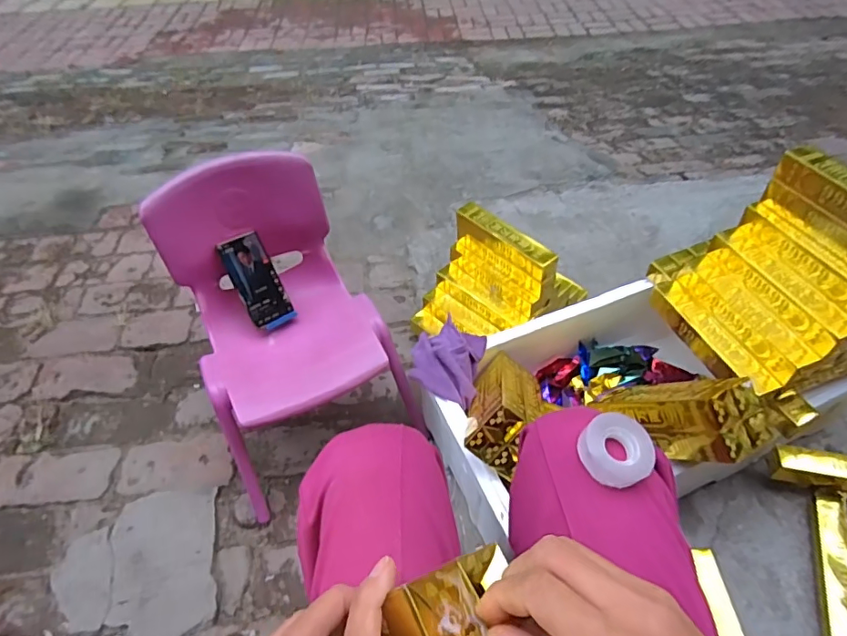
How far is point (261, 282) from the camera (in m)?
0.887
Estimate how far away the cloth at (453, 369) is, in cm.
87.5
